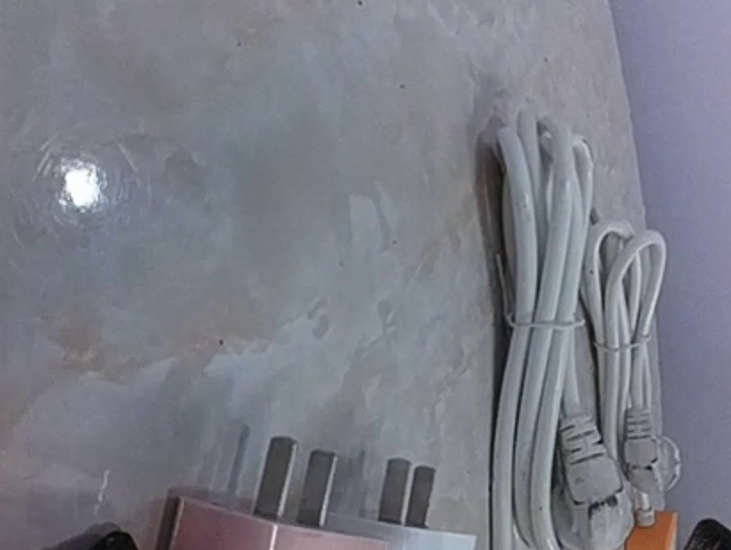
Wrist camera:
> is the surface at <49, 33> further away than 0.15 m from cam
[A] No
[B] Yes
A
> depth of the surface at <234, 529>
[A] 0.10 m
[B] 0.03 m
[C] 0.05 m
A
> In terms of distance from the camera, does the surface at <182, 27> exceed the surface at <532, 141>?
[A] No
[B] Yes
A
